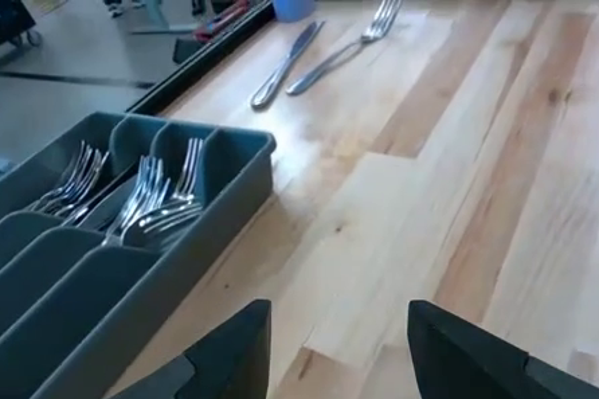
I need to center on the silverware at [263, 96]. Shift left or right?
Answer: left
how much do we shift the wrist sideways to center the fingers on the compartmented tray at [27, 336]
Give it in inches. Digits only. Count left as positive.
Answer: 6.9
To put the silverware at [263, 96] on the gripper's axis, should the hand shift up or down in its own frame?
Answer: up
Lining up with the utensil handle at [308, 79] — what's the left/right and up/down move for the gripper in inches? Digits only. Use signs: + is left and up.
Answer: (0.2, 2.5)
